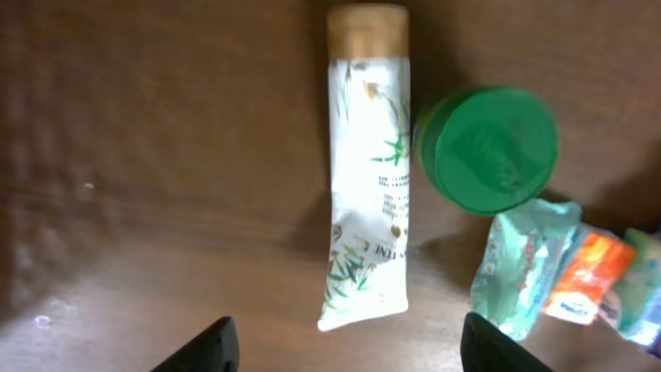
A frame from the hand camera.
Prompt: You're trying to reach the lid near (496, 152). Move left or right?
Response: Easy: right.

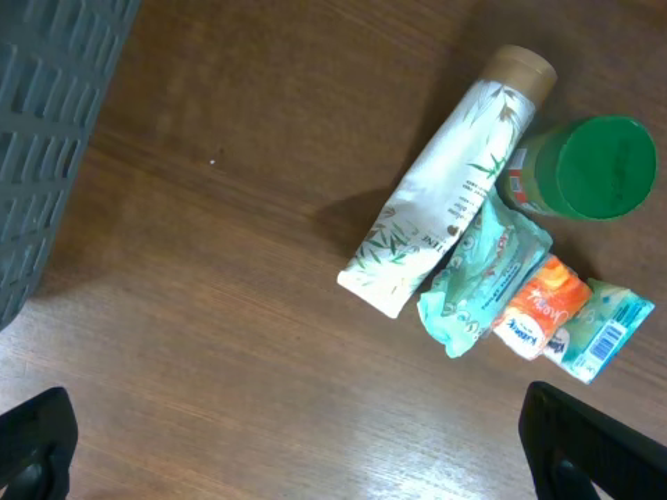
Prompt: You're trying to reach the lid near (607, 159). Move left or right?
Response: Easy: right.

